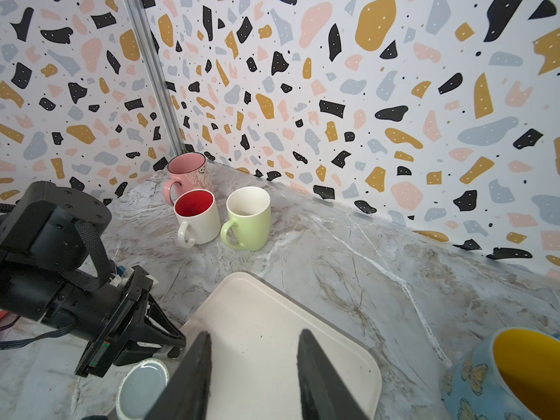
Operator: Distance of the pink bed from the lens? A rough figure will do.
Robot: I don't see the pink bed anywhere in the frame.
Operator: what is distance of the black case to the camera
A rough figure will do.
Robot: I don't see any black case in this image.
